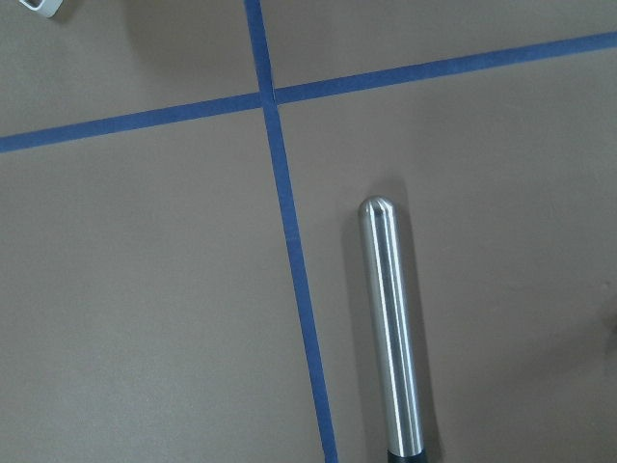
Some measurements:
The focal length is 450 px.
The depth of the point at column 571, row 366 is 12.2 in.
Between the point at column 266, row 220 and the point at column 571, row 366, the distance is 9.2 in.
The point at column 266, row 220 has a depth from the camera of 11.7 in.
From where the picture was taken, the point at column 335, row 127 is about 11.3 in away.
